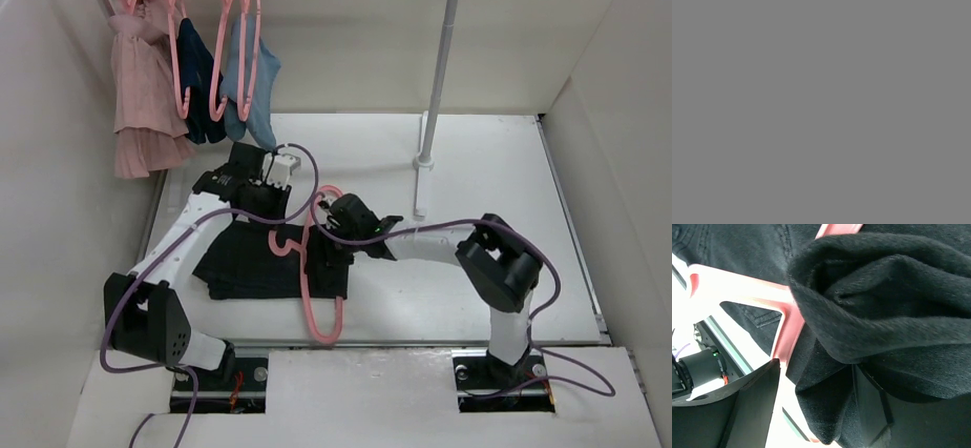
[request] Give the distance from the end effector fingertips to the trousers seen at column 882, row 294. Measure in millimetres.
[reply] The trousers seen at column 882, row 294 is 76 millimeters away.
